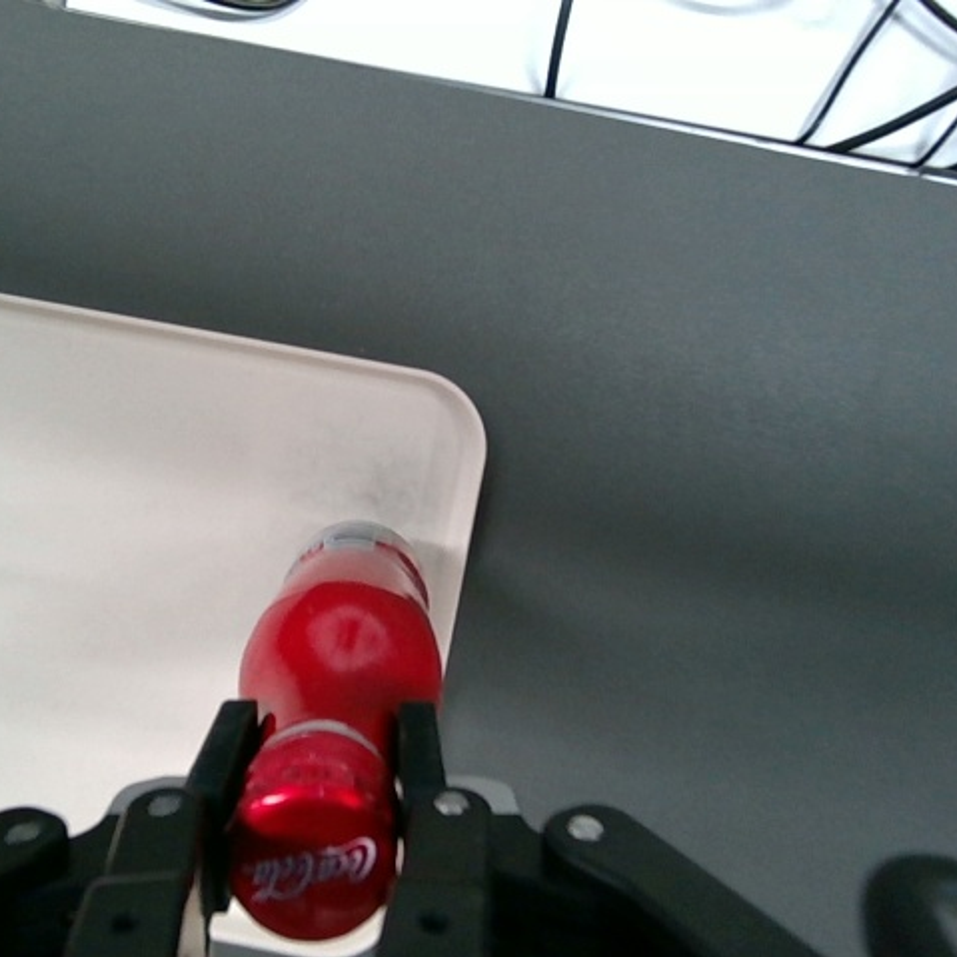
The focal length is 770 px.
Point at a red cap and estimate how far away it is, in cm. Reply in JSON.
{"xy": [312, 830], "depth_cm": 11.2}
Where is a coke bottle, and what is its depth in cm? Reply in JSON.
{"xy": [340, 650], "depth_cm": 15.6}
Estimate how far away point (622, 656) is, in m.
0.349
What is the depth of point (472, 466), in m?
0.345
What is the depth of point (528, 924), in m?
0.098
